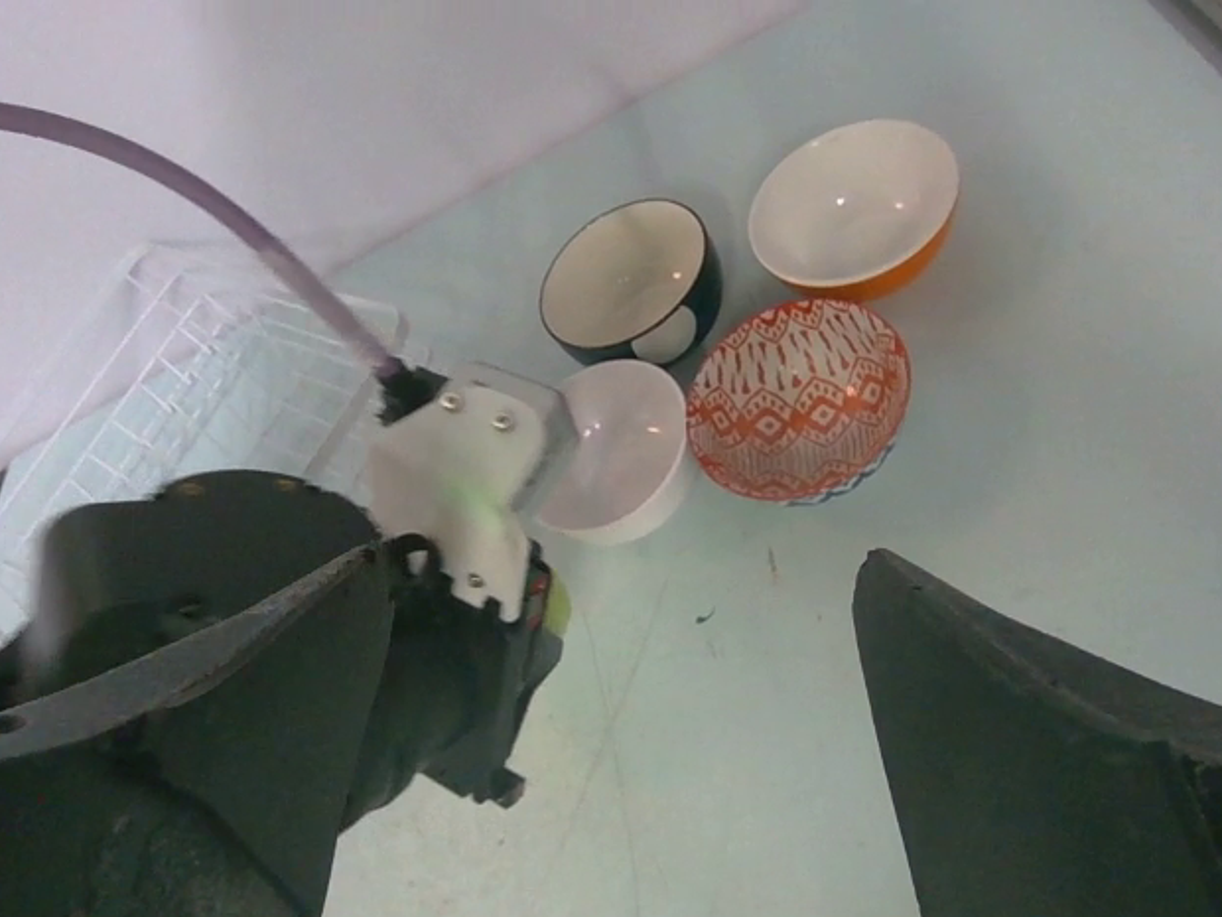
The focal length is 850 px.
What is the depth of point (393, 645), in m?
0.257
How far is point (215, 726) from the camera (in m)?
0.087
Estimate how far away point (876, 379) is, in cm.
45.0
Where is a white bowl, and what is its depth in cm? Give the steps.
Location: (629, 474)
Endpoints: (608, 544), (642, 362)
Size in the image = √((642 − 608)² + (544 − 362)²) = 185 px
Physical size ≈ 10.8 cm
Depth = focal length × physical size / size in the image = 850 × 10.8 / 185 = 49.6 cm
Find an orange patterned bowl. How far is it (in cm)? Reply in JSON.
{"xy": [797, 403], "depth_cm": 47.7}
